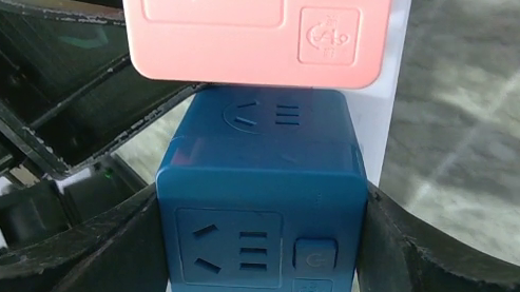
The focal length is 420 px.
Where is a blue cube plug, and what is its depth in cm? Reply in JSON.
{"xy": [263, 181], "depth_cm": 11.2}
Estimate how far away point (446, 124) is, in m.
0.17
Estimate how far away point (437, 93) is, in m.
0.17
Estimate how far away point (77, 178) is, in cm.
50.6
